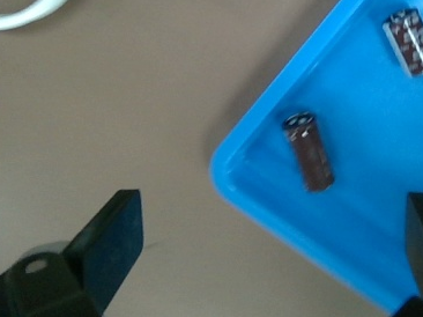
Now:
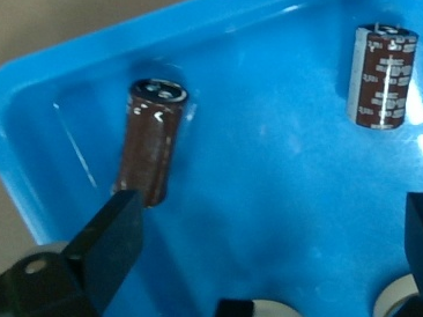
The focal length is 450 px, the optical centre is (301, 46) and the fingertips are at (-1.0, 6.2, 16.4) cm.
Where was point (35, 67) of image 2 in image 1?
[230, 145]
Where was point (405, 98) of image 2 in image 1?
out of view
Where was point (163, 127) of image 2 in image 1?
[311, 139]
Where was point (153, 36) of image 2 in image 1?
[279, 94]
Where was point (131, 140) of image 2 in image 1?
[299, 155]
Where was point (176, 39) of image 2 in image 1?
[291, 89]
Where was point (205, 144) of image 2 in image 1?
[339, 135]
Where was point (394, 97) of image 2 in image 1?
out of view
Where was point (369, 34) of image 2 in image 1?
[389, 25]
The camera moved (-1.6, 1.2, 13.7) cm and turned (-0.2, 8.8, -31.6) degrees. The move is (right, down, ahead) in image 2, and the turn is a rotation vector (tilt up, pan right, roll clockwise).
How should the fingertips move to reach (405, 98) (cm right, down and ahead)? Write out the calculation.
Match in image 1: out of view, so can't triangulate
Depth by eye ≈ 21.5 cm
Right of the camera = (x − centre x) × depth / focal length = (405 − 301) × 21.5 / 450 = 5.0 cm
Down from the camera = (y − centre y) × depth / focal length = (98 − 46) × 21.5 / 450 = 2.5 cm
From the fingertips = (right, down, depth) − fingertips = (5.0, 2.5, 21.5) − (-1.0, 6.2, 16.4) = (6.0, -3.7, 5.1) cm
Between the fingers? no
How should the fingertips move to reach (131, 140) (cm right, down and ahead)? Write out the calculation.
Match in image 1: (299, 155)
Lens distortion: small
With the camera's turn undone = (299, 155) rotated by (0.2, -8.8, 31.6) degrees = (175, 119)
Shift in x = 175 − 131 = 44 px
Pixels from centre = 175 − 301 = -126 px
Depth = (focal length × move right − pixels from centre × move ahead) / shift = (450 × (-1.6) − (-126) × 13.7) / 44 = (-720 − (-1726.2)) / 44 = 1006.2 / 44 = 22.9 cm
Right of the camera = (x − centre x) × depth / focal length = (131 − 301) × 22.9 / 450 = -8.7 cm
Down from the camera = (y − centre y) × depth / focal length = (140 − 46) × 22.9 / 450 = 4.8 cm
From the fingertips = (right, down, depth) − fingertips = (-8.7, 4.8, 22.9) − (-1.0, 6.2, 16.4) = (-7.7, -1.4, 6.5) cm
Between the fingers? no
